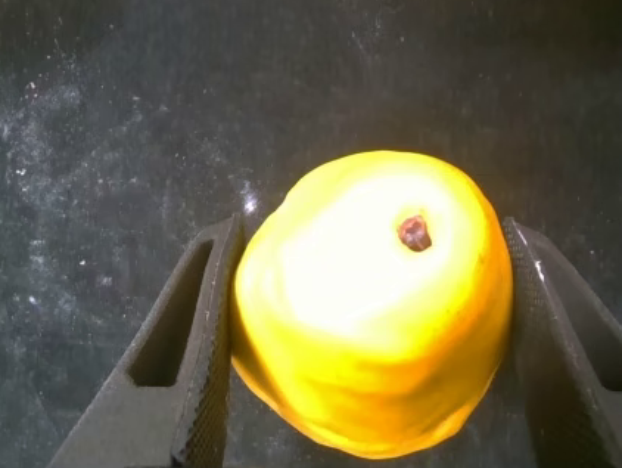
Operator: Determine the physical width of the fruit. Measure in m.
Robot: About 0.063 metres.
